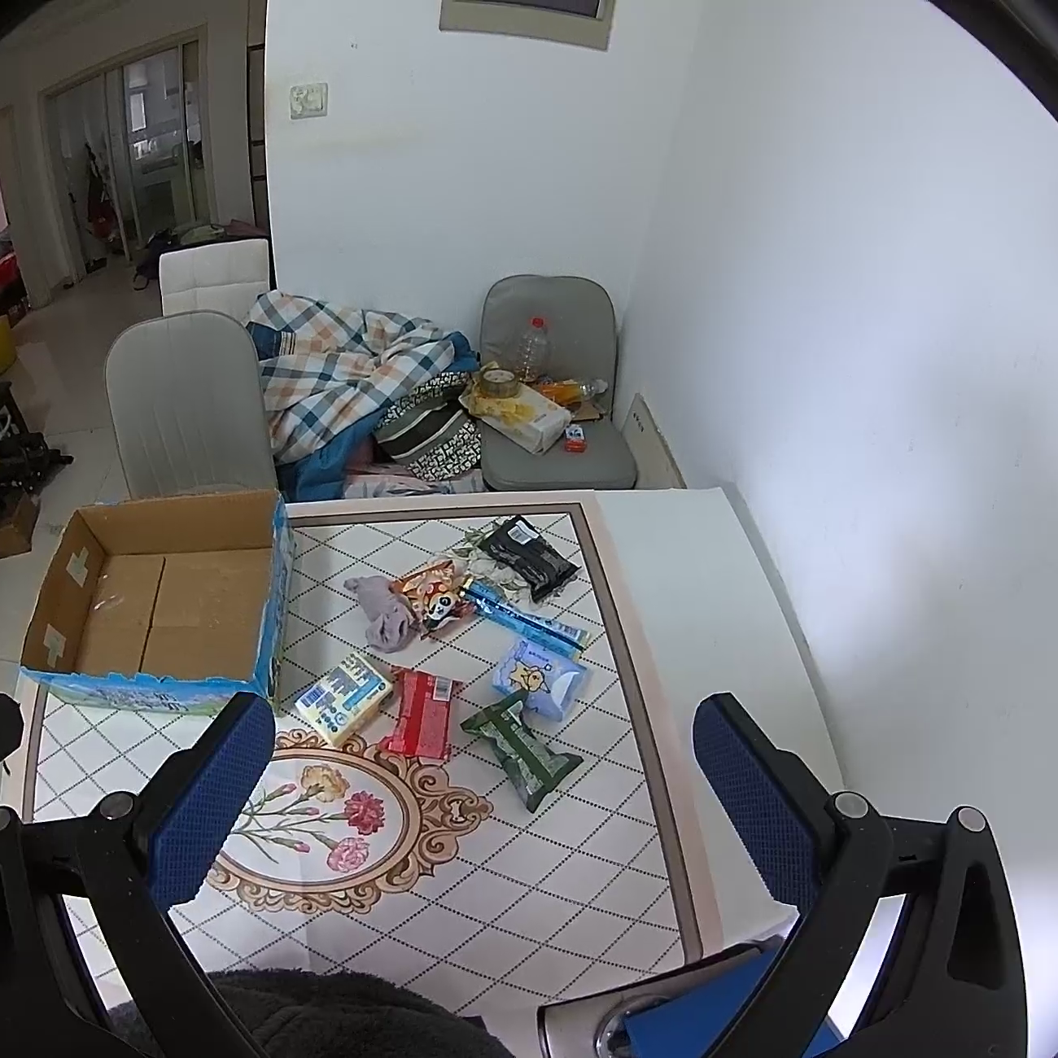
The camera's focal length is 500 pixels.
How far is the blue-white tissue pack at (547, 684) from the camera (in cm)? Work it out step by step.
Actual size ≈ 9.3 cm
Edge pixels: (504, 660), (576, 700)
Size in the image = √((576 − 504)² + (700 − 660)²) = 82 px
Depth = focal length × actual size / size in the image = 500 × 9.3 / 82 = 56.7 cm
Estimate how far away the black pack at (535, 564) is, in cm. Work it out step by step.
Actual size ≈ 11.7 cm
Edge pixels: (496, 527), (559, 587)
Size in the image = √((559 − 496)² + (587 − 527)²) = 87 px
Depth = focal length × actual size / size in the image = 500 × 11.7 / 87 = 67.2 cm
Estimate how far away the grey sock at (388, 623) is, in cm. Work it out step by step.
Actual size ≈ 9.4 cm
Edge pixels: (369, 576), (400, 651)
Size in the image = √((400 − 369)² + (651 − 576)²) = 81 px
Depth = focal length × actual size / size in the image = 500 × 9.4 / 81 = 58.0 cm
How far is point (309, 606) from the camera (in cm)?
58.5
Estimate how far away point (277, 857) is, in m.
0.407
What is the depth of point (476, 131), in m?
0.828
